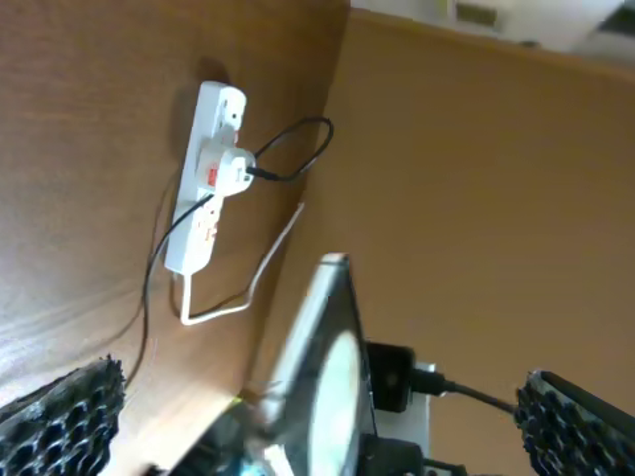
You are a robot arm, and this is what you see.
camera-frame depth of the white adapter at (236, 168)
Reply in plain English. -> Looking through the camera, the white adapter at (236, 168) is about 0.429m away.
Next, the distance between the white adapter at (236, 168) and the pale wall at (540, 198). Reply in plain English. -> The segment joining the white adapter at (236, 168) and the pale wall at (540, 198) has a length of 0.538m.
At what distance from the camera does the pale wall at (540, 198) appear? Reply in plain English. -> The pale wall at (540, 198) sits 0.712m from the camera.
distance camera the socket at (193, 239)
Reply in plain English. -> The camera sees the socket at (193, 239) at a depth of 0.466m.
